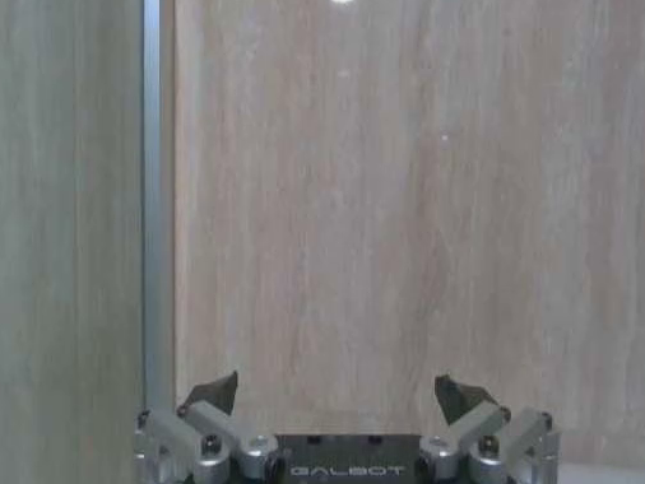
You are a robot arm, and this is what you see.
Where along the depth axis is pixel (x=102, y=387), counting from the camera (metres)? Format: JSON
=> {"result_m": 0.609}
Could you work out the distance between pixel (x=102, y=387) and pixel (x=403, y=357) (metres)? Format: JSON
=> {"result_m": 0.449}
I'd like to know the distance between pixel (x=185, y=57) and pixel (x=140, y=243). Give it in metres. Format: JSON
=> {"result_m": 0.217}
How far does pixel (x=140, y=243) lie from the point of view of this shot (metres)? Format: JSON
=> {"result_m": 0.608}
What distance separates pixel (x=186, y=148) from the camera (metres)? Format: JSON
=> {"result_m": 0.629}
